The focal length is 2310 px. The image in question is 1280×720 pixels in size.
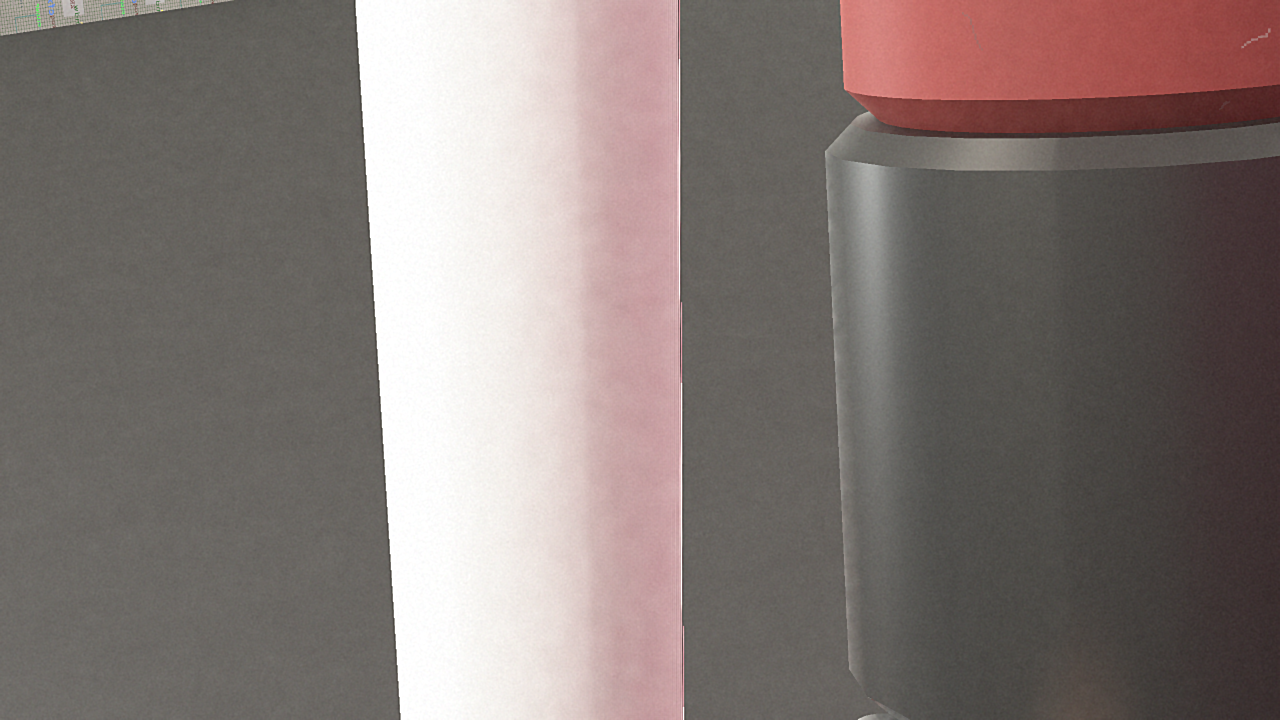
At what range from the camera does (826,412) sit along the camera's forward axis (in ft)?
5.140

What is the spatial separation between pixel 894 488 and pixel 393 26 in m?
0.256

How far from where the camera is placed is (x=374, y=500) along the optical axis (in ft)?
4.678

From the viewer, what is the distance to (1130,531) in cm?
18.6

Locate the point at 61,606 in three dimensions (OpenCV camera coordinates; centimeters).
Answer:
(-31.6, 13.5, 126.3)

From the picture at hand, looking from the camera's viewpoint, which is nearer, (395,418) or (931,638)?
(931,638)

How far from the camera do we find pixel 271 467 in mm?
1514

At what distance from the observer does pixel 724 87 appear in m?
3.392

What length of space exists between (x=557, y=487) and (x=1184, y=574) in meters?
0.282

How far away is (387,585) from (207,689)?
0.160m

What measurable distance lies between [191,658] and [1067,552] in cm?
102.7

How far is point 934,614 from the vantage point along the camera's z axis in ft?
0.643

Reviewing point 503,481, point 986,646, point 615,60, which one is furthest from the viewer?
point 503,481

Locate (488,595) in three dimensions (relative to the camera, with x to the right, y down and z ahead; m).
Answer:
(-0.031, 0.048, 0.472)

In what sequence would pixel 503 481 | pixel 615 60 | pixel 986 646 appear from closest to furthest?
pixel 986 646 → pixel 615 60 → pixel 503 481

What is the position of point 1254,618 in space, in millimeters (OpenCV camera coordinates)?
(50, 21, 188)

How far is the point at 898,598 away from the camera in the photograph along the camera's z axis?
19.9cm

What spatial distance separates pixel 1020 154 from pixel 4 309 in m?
1.993

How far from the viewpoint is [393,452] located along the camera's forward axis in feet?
1.572

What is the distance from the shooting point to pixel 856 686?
108.2 cm

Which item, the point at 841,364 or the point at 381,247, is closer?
the point at 841,364
